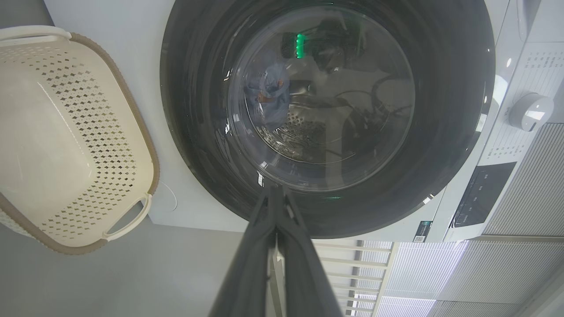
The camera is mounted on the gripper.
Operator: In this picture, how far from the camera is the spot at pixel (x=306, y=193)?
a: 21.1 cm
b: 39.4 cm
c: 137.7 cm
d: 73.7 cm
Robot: b
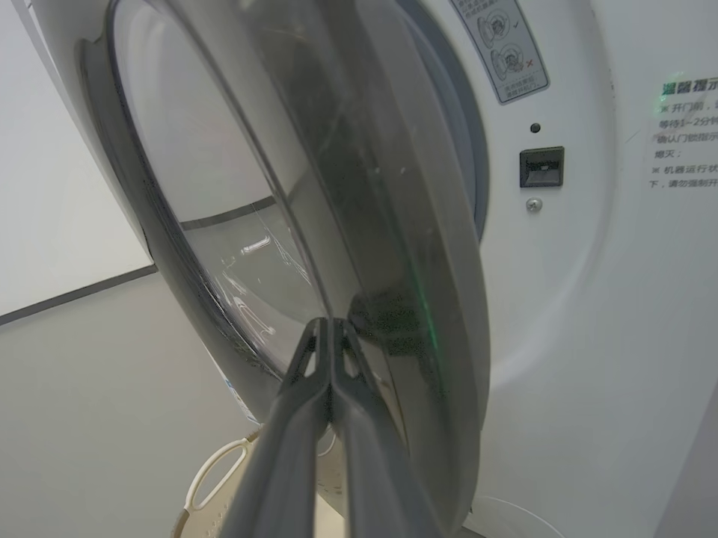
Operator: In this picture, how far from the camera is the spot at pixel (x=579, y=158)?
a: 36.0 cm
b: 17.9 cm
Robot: b
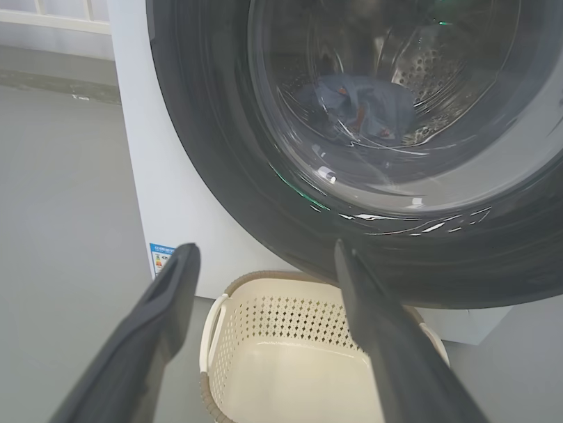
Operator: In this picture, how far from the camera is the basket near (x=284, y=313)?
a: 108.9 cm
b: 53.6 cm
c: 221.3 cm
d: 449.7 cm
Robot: b
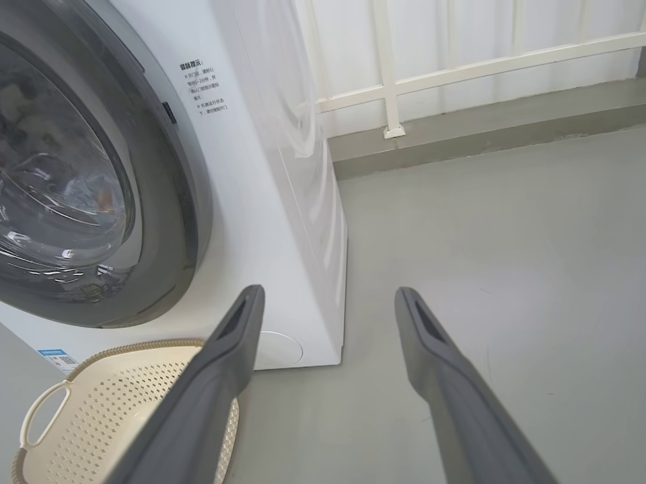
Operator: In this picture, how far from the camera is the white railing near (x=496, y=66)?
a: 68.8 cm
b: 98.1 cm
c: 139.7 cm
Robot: b
